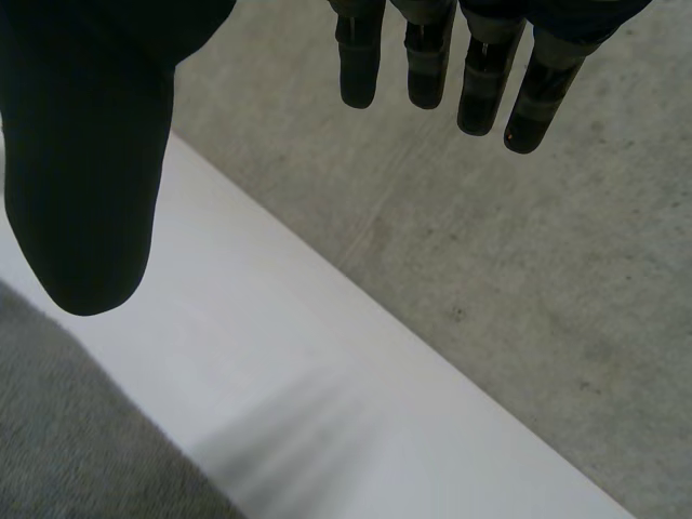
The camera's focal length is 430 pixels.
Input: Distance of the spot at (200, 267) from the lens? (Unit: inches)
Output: 22.5 inches from the camera.
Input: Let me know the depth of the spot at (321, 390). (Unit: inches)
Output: I'd say 20.2 inches.
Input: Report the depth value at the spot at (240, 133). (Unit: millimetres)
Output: Roughly 839 millimetres from the viewpoint.
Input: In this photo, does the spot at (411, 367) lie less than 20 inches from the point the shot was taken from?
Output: No
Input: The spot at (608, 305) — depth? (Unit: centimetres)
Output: That's 58.6 centimetres.
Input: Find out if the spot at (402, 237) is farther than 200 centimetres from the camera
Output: No
